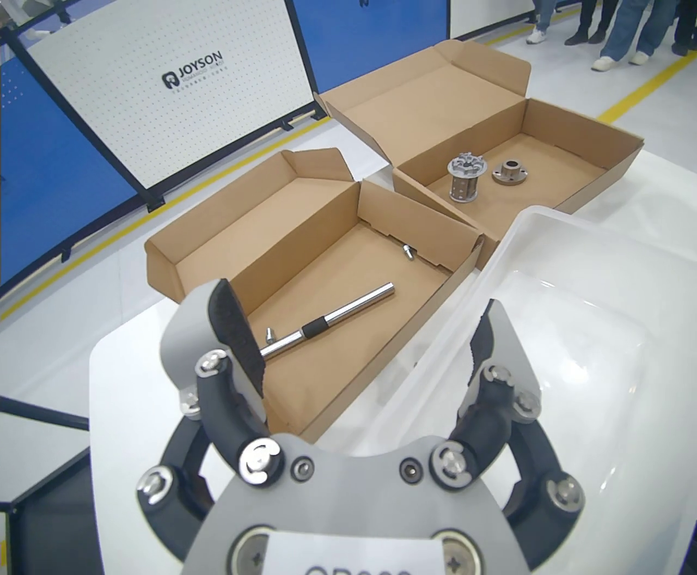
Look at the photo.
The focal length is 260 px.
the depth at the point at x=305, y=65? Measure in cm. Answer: 160.4 cm
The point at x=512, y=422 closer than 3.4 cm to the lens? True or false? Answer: false
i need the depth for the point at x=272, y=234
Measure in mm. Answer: 416 mm
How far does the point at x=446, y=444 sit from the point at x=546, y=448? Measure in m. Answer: 0.039 m
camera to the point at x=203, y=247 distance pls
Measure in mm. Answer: 464 mm
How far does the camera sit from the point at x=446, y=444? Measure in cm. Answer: 6.2 cm
